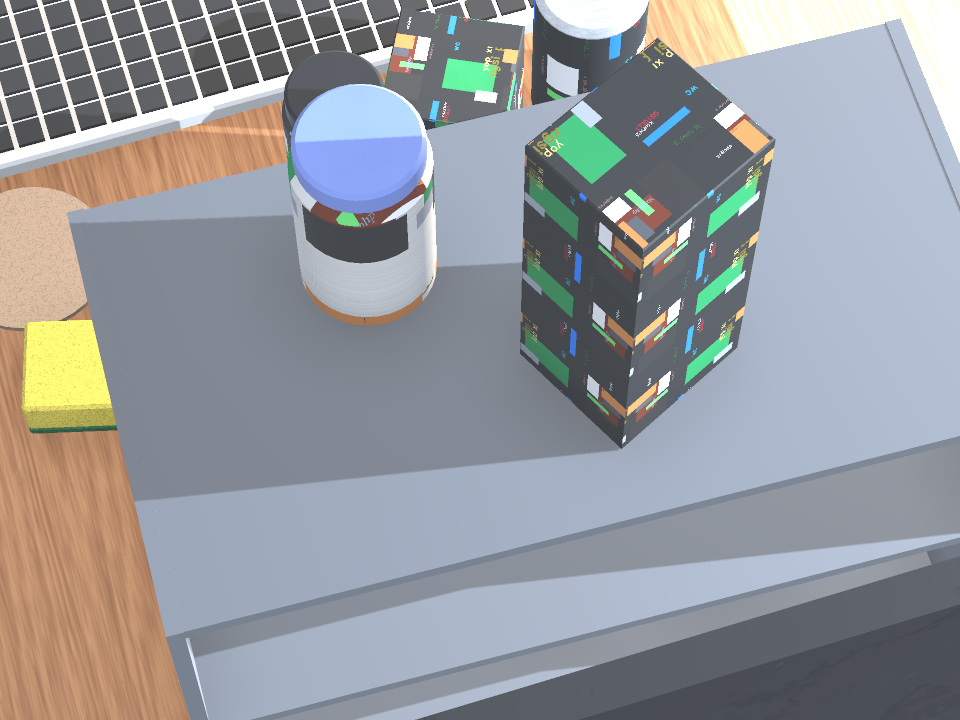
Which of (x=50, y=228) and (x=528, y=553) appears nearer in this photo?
(x=528, y=553)

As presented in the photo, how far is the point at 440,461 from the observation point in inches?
48.71

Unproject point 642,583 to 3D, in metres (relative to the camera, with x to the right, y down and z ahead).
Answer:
(0.081, 0.112, 1.354)

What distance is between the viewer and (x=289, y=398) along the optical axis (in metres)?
1.25

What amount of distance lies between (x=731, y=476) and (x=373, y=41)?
51.5 centimetres

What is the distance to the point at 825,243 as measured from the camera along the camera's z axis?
128.8cm

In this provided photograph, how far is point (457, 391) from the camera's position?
1253 millimetres

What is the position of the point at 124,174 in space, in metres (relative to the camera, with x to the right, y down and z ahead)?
(-0.214, -0.112, 1.626)

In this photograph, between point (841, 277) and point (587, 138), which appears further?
point (841, 277)

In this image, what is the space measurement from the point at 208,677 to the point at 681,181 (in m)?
0.40

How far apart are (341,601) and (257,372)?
0.497ft

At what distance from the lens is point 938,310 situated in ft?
4.17

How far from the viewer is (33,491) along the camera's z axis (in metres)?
1.53

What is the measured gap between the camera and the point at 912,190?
1.30 m

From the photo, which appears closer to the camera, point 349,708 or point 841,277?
point 841,277

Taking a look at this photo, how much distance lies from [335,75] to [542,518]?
40.3 centimetres

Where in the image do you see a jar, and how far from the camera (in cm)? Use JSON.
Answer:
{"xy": [363, 204], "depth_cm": 116.6}

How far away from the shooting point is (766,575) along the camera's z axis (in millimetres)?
1356
